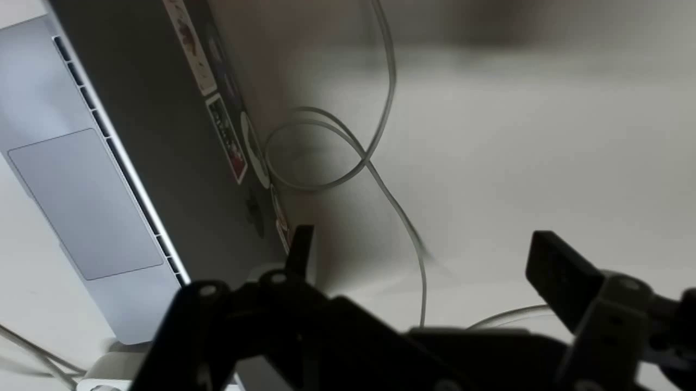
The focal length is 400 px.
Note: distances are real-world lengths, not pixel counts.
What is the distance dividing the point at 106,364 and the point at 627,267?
523 millimetres

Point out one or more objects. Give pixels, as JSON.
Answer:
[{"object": "looped cable", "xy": [381, 178]}]

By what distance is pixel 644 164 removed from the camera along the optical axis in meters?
0.337

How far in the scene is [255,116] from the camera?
0.333 metres

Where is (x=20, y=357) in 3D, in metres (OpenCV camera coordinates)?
(-0.366, 0.177, 0.443)

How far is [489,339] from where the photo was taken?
94 millimetres

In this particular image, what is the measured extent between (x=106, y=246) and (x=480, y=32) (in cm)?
37.9

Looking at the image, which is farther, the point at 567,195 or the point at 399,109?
the point at 567,195

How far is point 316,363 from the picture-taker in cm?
9.7

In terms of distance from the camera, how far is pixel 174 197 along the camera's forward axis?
146mm

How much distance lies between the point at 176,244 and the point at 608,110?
0.334 meters

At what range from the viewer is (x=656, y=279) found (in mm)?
383

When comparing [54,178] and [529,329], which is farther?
[529,329]

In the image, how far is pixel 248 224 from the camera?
0.230 metres

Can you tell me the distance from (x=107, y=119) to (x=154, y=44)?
0.064 m

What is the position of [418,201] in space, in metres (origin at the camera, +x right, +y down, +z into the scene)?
(0.061, 0.003, 0.358)

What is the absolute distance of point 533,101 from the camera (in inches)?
12.55

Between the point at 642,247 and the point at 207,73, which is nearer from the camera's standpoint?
the point at 207,73
